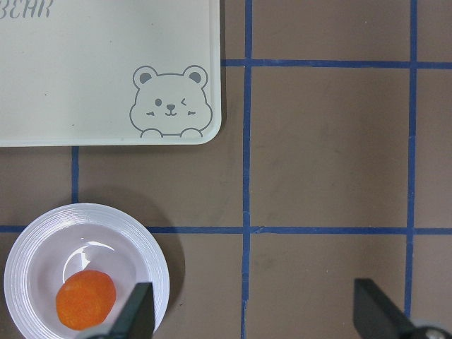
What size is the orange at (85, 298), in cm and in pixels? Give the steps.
Real size ≈ 7.0 cm
Endpoints: (77, 272), (94, 325)
Size in the image = sqrt((94 - 77)^2 + (325 - 272)^2) = 56 px
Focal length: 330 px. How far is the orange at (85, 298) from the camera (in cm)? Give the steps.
Distance from the camera = focal length * real size / size in the image = 330 * 7.0 / 56 = 41.2 cm
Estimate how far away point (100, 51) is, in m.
0.462
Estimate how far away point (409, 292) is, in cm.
48.1
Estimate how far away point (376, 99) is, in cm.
47.0
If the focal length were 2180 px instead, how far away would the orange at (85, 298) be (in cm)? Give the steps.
Distance from the camera = focal length * real size / size in the image = 2180 * 7.0 / 56 = 272.5 cm
